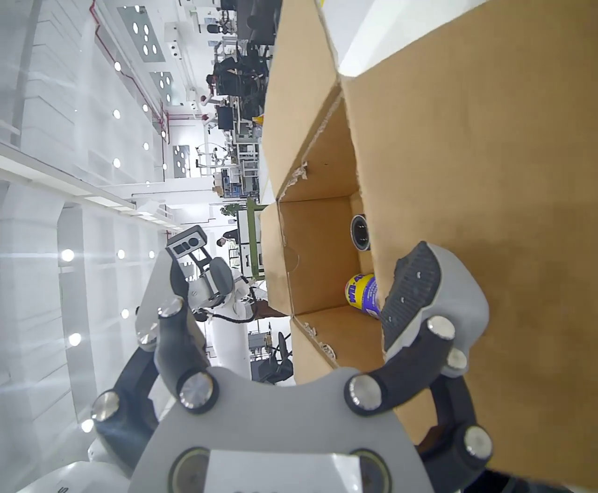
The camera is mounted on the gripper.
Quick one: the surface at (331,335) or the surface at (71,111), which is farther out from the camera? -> The surface at (71,111)
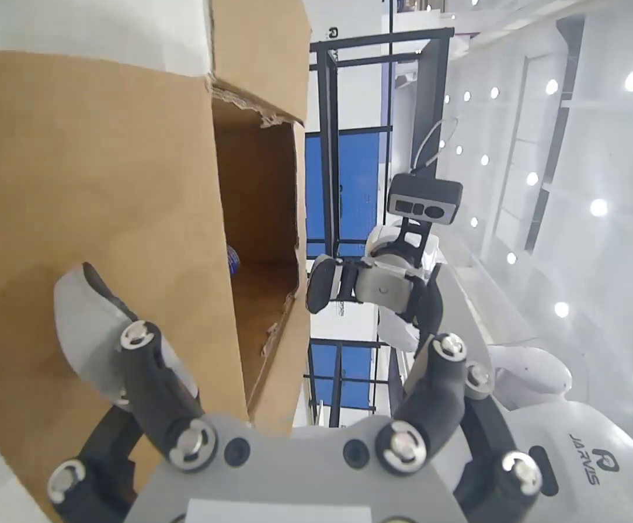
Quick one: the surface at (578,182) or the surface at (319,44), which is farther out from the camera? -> The surface at (578,182)
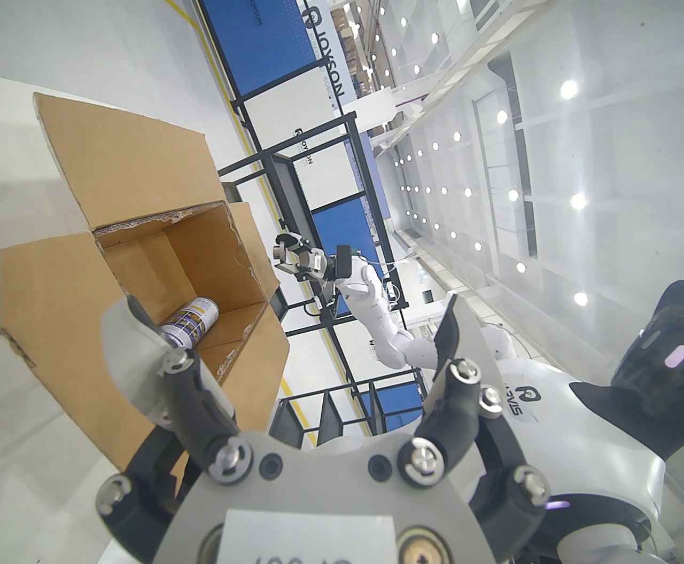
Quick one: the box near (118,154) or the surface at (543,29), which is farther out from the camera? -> The surface at (543,29)
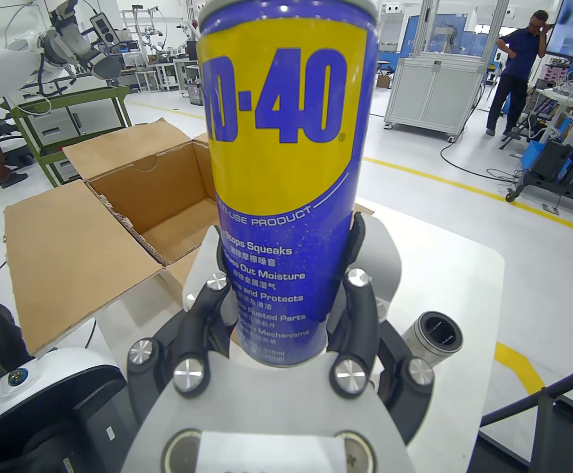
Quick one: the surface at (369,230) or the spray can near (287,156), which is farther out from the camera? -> The surface at (369,230)
